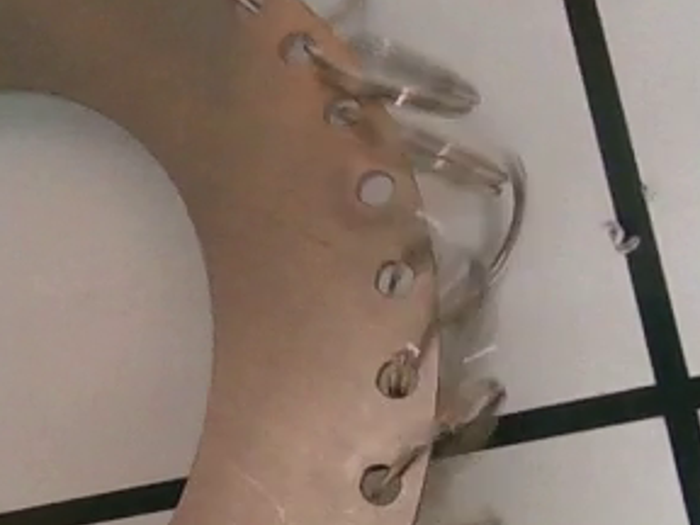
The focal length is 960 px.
does the camera sit more than 12 inches from pixel <110, 183> Nope.
how far away is pixel <134, 419> from pixel <669, 181>
Give it in inches. Use a full sentence. The segment joining pixel <669, 181> and pixel <134, 419> has a length of 3.0 inches.
I need to know which is nearer the camera, pixel <414, 273> or pixel <103, 6>. Use a full sentence. When pixel <414, 273> and pixel <103, 6> are compared by distance to the camera, the closer is pixel <414, 273>.
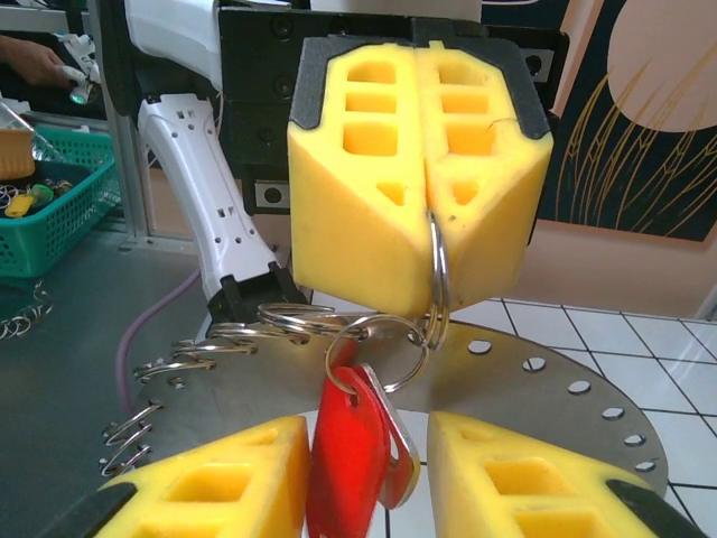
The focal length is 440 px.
does the camera sit more than 26 inches from pixel <205, 249> Nope.
how far away is the red key at <350, 454> from pixel <52, 354>
Give it in inches. Use a full sentence. The segment joining pixel <52, 354> and the red key at <350, 454> has a length of 21.2 inches.
I need to know which is nearer the camera, pixel <148, 226> or the green basket at <50, 214>. Use a full sentence. When pixel <148, 226> and the green basket at <50, 214> are compared by distance to the camera, the closer is the green basket at <50, 214>.
